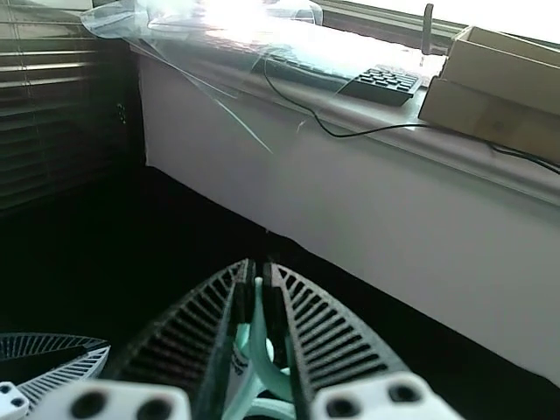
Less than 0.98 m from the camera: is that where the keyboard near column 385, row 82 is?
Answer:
Yes
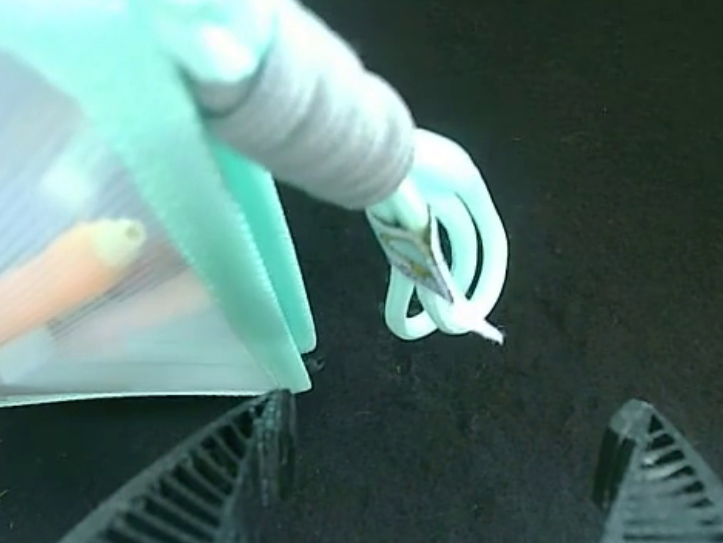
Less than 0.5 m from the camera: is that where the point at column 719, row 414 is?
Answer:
Yes
